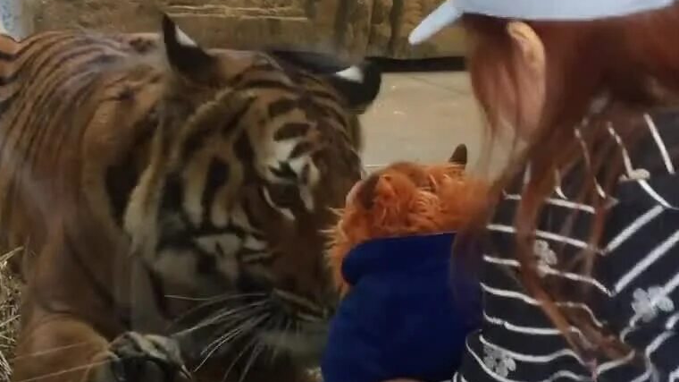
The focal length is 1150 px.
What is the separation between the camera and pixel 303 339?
1.55 meters

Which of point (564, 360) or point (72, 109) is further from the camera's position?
point (72, 109)

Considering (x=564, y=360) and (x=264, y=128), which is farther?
(x=264, y=128)

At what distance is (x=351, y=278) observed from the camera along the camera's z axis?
52.6 inches

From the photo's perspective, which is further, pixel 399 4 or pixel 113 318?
pixel 399 4

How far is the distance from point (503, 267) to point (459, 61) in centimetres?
43

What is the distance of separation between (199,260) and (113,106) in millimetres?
246

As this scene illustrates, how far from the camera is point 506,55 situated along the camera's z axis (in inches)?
42.8

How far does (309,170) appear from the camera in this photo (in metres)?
1.56

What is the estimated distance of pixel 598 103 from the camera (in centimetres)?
101

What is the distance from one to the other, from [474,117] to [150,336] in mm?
494

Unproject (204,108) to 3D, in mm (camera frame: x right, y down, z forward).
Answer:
(-180, -110, 1525)

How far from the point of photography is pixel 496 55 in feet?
3.58

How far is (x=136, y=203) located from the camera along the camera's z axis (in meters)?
1.54

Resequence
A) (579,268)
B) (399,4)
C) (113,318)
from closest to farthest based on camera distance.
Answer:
(579,268) < (113,318) < (399,4)

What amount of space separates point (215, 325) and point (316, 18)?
0.58 metres

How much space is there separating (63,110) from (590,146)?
892mm

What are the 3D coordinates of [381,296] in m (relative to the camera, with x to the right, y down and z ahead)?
(0.05, 0.12, 1.29)

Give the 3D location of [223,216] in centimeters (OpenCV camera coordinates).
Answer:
(-16, 3, 154)

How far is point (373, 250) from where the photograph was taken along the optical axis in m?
1.31

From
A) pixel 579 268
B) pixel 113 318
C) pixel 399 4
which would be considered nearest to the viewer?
pixel 579 268

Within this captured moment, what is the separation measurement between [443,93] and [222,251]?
56 centimetres

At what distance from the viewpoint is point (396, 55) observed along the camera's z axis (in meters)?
1.95
